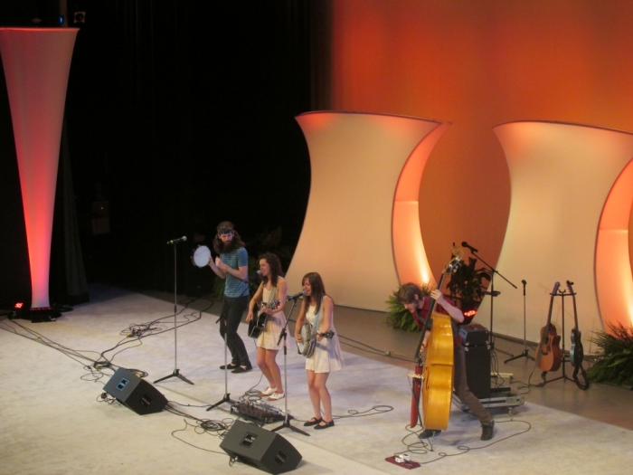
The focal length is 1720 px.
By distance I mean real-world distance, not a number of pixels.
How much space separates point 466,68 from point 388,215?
2.71 metres

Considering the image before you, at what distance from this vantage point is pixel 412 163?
2265 cm

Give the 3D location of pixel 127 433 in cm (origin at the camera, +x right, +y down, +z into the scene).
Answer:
(-154, 161, 1408)

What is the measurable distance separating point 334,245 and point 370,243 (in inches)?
29.2

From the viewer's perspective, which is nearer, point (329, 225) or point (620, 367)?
point (620, 367)

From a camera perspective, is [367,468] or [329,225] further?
[329,225]

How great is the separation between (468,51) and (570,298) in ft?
20.5

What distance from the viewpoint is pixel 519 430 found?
46.2 feet

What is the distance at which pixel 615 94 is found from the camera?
68.3ft

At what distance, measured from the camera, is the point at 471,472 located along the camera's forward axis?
40.5ft

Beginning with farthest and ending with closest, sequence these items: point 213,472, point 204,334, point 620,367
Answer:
1. point 204,334
2. point 620,367
3. point 213,472

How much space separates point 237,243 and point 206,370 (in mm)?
1715

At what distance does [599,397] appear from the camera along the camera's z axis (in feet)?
52.2

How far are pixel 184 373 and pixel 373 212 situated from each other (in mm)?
6170

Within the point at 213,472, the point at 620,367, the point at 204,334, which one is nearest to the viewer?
the point at 213,472

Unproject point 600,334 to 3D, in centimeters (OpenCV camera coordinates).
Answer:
(291, 99, 1762)

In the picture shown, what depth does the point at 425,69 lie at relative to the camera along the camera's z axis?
25179 millimetres

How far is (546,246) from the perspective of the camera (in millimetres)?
19208

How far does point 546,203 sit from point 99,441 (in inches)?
282

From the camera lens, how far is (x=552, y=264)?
1911 centimetres

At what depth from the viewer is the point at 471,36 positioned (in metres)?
24.0

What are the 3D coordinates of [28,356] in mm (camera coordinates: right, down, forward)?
(-3166, 1312, 18911)
